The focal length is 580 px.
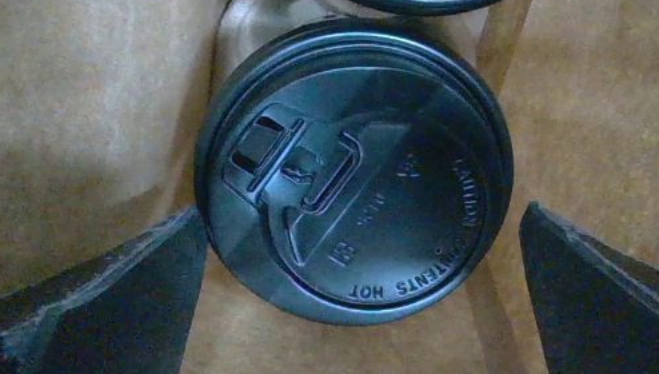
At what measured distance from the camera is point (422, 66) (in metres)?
0.127

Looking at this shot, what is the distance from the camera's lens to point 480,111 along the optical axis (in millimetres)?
131

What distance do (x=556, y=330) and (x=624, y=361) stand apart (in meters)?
0.032

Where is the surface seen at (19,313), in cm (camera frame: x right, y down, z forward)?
(-4.4, 1.8, 8.5)

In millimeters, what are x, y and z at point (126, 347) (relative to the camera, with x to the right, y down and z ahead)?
(-35, 28, 104)

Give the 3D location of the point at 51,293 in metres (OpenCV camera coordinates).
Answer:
(-0.043, 0.016, 0.094)

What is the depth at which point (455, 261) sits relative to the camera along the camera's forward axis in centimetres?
14.2

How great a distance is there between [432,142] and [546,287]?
0.041m

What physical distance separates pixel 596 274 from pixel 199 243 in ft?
0.303

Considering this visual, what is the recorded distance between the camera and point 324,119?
0.431ft

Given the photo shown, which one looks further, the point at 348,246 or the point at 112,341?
the point at 348,246

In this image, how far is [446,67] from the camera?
127 mm

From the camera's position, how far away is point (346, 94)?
5.07 inches

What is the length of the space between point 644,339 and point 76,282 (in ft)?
0.290

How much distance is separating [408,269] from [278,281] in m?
0.032

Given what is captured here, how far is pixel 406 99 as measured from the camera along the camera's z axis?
129 mm

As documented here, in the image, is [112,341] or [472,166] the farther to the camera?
[472,166]

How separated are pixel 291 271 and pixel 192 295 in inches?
0.94

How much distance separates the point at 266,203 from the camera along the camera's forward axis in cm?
13.8

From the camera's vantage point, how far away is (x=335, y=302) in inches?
5.74
